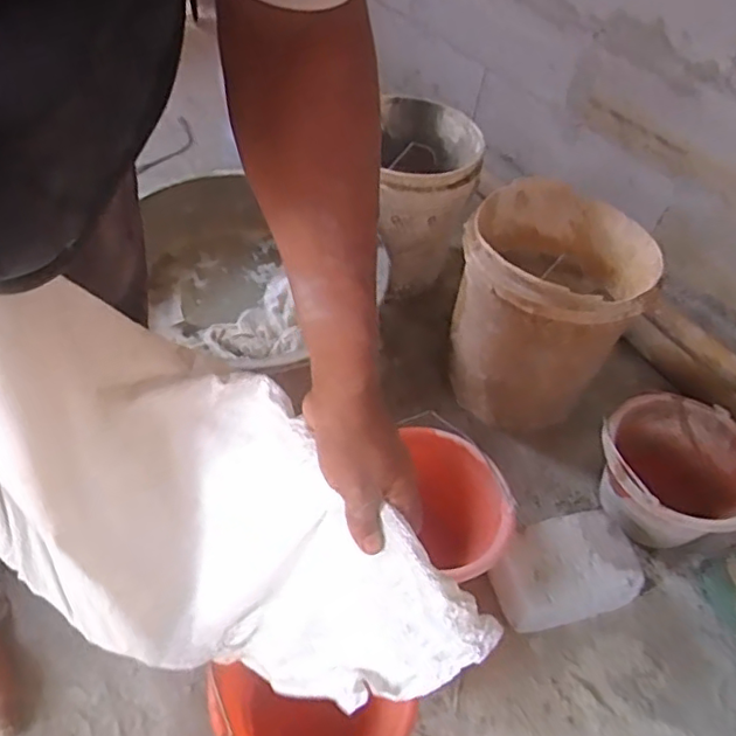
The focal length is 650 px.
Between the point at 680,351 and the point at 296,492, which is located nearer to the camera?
the point at 296,492

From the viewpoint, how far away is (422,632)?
463 mm

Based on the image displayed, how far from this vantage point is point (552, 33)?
144.3 centimetres

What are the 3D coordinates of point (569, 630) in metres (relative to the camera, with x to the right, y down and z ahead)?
(0.276, 0.363, 0.942)

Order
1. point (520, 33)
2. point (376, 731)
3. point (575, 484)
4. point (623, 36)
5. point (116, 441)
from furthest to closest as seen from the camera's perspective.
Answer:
point (520, 33)
point (623, 36)
point (575, 484)
point (376, 731)
point (116, 441)

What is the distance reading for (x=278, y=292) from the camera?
3.958 ft

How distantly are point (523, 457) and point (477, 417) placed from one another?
10.5 cm

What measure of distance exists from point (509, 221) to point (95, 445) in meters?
0.878

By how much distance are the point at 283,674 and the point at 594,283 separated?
819 millimetres

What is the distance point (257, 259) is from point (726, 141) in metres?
0.865

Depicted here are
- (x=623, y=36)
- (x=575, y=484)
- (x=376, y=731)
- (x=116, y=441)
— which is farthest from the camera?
(x=623, y=36)

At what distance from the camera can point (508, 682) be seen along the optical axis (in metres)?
0.892

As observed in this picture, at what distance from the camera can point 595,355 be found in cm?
112.2

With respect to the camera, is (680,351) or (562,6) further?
(562,6)

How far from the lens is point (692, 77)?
47.70 inches

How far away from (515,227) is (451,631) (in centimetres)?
90.7

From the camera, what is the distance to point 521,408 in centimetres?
113.5

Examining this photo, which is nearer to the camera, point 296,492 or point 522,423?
point 296,492

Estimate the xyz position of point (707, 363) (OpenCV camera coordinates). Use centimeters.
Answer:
(59.0, -0.8, 120.2)

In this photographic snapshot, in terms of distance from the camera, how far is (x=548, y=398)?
1119 mm

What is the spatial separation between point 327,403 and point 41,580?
32.9 centimetres

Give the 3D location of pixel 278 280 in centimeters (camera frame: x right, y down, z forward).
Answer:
(-17.1, -16.5, 122.5)

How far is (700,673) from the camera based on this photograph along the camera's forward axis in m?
0.912
